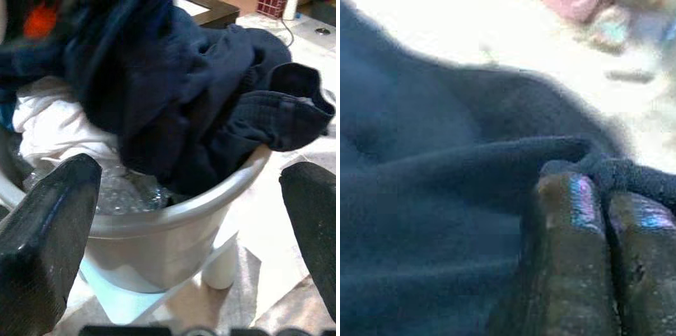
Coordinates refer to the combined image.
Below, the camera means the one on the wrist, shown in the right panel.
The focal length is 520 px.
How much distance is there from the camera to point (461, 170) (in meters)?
0.109

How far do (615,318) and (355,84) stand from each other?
11.1 centimetres

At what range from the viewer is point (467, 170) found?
0.357 ft

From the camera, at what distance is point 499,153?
110mm

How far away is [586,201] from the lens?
0.075 metres

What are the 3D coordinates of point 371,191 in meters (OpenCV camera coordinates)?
(-0.026, 0.005, 0.102)

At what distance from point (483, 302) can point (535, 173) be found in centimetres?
3.0

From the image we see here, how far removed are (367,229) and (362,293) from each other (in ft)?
0.050

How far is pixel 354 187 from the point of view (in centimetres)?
10.1

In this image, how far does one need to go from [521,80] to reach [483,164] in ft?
0.221

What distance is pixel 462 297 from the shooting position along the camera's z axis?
9.2 cm

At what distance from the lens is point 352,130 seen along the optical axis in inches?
5.20

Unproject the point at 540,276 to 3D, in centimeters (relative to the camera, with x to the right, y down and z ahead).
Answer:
(0.4, 1.3, 6.0)

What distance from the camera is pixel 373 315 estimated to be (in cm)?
8.5

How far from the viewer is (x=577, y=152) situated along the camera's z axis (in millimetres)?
112

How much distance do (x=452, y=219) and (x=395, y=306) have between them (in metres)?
0.024

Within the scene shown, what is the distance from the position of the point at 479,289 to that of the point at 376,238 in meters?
0.021

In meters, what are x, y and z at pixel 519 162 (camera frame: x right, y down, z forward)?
(0.003, -0.001, 0.109)
